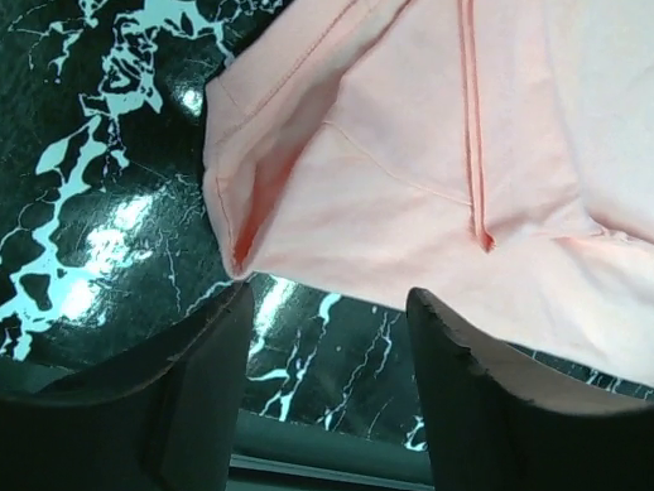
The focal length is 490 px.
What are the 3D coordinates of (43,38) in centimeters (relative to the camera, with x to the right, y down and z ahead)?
(-9.5, -7.0, 16.4)

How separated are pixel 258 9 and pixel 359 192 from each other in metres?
0.096

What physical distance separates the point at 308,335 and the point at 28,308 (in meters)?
0.132

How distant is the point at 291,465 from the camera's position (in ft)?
0.996

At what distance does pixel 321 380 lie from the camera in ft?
0.933

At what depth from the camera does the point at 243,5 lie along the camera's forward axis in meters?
0.187

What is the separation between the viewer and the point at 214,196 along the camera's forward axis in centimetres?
21.1

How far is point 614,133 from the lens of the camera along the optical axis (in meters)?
0.310

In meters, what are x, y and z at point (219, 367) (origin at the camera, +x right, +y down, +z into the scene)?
(-0.024, 0.027, 0.110)

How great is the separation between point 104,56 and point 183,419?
14.2 cm

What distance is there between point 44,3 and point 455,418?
0.176m

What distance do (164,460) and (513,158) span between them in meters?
0.255

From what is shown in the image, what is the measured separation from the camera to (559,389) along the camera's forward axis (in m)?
0.072

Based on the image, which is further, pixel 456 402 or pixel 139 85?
pixel 139 85

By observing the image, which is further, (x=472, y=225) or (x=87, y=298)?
(x=472, y=225)

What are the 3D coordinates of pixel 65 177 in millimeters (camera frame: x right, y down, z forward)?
(-98, -26, 184)

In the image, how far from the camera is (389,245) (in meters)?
0.266

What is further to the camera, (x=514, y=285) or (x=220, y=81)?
(x=514, y=285)

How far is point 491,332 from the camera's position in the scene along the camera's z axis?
0.333 metres

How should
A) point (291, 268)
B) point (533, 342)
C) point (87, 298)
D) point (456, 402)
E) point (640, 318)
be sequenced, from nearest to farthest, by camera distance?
point (456, 402)
point (87, 298)
point (291, 268)
point (533, 342)
point (640, 318)

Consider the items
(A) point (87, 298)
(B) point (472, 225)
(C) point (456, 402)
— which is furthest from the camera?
(B) point (472, 225)

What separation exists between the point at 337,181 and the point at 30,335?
0.147m

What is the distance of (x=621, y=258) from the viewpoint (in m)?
0.370
